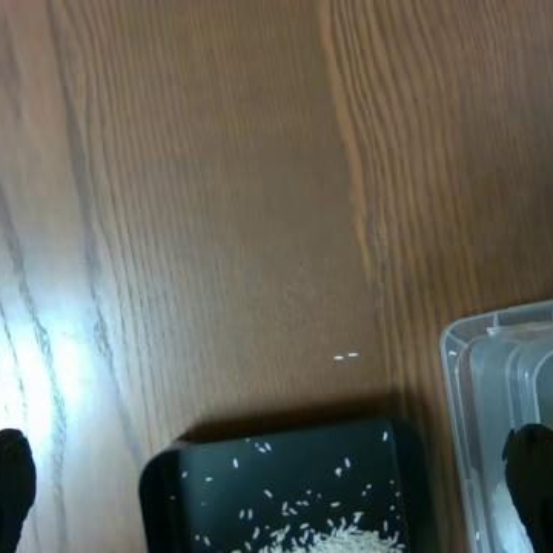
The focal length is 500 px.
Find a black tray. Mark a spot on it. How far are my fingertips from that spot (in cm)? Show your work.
Where the fingertips would meet: pixel (260, 454), depth ≈ 9.5 cm
Black tray: pixel (291, 461), depth ≈ 36.2 cm
Ahead = object depth - fingertip depth = 36.2 - 9.5 = 26.7 cm
Right of the fingertips ≈ 1.9 cm
Down from the fingertips ≈ 10.0 cm
Total distance = √(ahead² + right² + down²) = √(26.7² + 1.9² + 10.0²) = 28.6 cm
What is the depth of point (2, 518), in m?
0.085
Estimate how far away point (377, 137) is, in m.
0.368
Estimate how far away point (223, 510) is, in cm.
35.9
